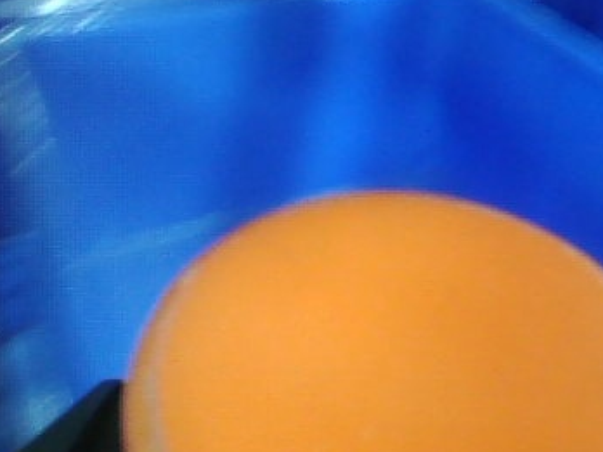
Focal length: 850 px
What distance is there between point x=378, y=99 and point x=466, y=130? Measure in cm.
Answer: 6.8 cm.
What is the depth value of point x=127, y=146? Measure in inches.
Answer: 21.6 in.
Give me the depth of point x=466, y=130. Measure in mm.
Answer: 603 mm.
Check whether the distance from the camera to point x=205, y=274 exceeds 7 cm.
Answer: Yep.
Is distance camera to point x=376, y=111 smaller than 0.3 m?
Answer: Nope.
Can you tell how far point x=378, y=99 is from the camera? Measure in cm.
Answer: 61.6 cm.
